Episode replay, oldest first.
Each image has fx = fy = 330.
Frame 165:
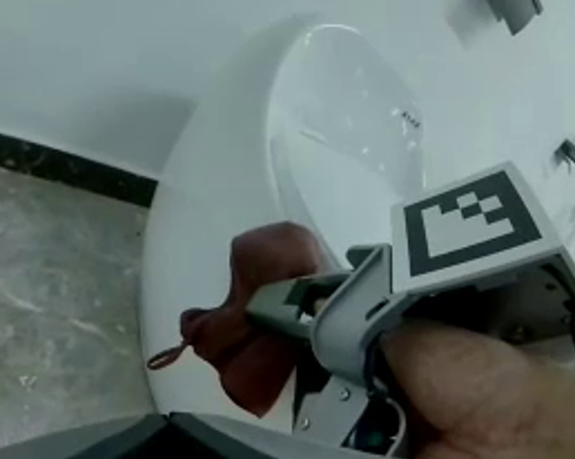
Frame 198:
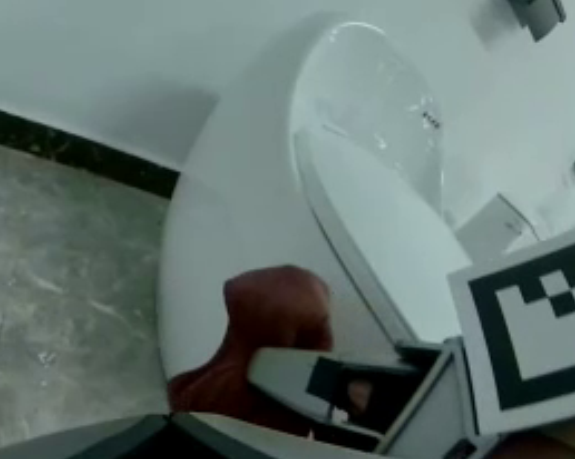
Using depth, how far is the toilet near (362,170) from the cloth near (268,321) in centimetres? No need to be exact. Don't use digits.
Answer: twenty-seven centimetres
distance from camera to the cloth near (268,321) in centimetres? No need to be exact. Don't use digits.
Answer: twenty centimetres
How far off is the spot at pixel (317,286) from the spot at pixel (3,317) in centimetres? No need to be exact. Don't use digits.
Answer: forty-eight centimetres
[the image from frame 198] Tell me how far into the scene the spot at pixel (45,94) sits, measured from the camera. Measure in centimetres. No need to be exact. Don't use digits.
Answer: fifty-eight centimetres
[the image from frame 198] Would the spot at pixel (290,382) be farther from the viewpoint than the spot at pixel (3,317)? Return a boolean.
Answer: false
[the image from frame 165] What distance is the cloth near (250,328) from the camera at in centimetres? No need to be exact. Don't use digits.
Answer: twenty-four centimetres
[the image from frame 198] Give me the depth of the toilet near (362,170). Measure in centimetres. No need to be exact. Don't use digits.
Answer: forty-two centimetres
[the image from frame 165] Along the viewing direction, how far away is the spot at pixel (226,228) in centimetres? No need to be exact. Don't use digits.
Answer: thirty-eight centimetres
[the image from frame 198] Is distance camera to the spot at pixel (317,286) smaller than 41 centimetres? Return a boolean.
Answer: true
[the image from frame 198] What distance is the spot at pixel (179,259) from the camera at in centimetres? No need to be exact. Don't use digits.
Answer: fifty-one centimetres
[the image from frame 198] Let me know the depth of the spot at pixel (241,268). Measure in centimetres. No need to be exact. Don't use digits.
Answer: thirty-nine centimetres
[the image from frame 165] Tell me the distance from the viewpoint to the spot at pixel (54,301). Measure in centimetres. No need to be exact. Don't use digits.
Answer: forty-eight centimetres
